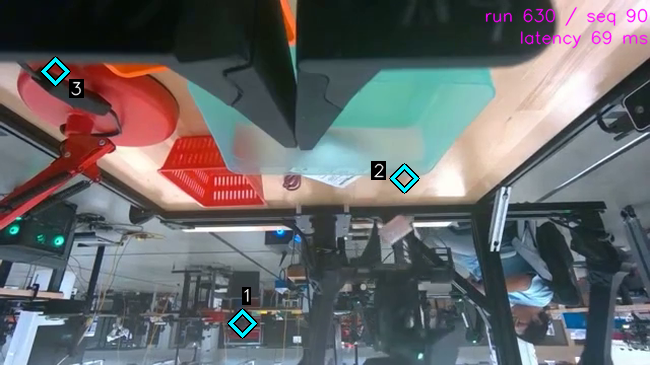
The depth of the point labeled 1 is 407.3 centimetres.
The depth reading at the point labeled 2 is 62.0 centimetres.
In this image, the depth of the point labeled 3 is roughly 30.9 centimetres.
